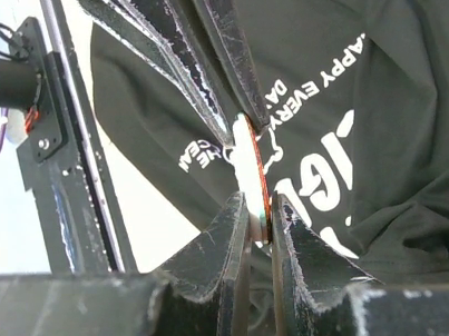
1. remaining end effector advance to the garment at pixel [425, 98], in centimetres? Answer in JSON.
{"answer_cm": 13.5}
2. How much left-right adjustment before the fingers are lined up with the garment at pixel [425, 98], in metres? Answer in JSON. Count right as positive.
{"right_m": 0.109}
